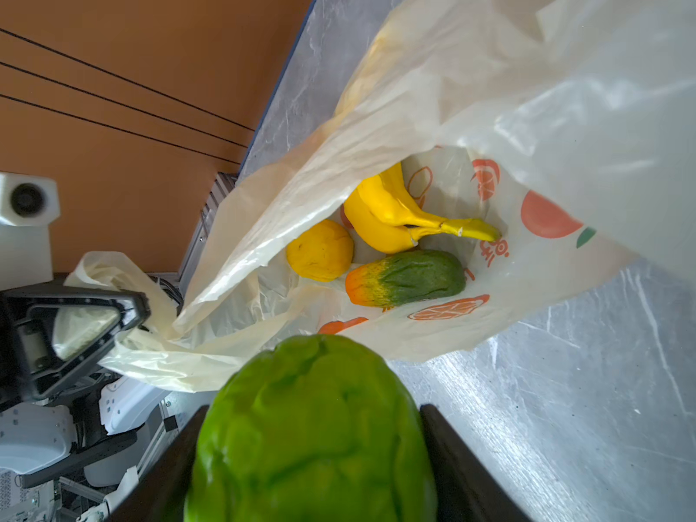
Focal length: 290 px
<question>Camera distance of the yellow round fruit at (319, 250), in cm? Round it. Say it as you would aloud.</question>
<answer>Thirty-three centimetres.</answer>
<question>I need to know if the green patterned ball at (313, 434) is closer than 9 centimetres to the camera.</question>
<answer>Yep.</answer>
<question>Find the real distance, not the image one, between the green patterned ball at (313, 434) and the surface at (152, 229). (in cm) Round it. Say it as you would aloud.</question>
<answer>Sixty-five centimetres.</answer>
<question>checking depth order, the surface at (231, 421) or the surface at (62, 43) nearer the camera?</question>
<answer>The surface at (231, 421).</answer>
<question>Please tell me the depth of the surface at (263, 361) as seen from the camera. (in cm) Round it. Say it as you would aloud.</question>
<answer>Eight centimetres.</answer>
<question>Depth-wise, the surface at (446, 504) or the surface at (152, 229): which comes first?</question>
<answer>The surface at (446, 504).</answer>
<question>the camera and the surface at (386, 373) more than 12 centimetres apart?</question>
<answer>Nope.</answer>
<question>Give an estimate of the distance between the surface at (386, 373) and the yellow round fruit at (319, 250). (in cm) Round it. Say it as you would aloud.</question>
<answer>Twenty-five centimetres.</answer>
